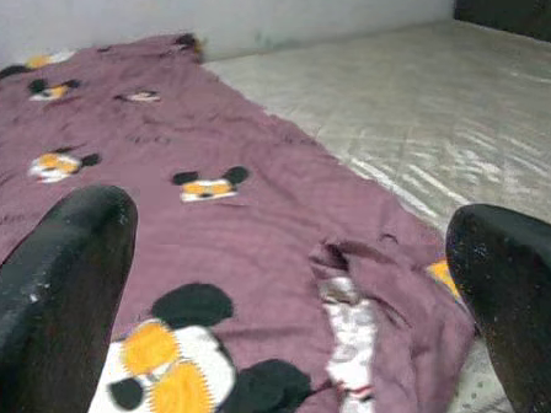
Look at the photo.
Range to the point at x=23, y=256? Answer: Around 2.8 inches.
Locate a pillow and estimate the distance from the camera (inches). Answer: This photo doesn't show any pillow.
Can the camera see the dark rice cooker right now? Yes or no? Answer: No.
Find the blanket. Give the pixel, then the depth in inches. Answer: x=233, y=235, 28.9 inches
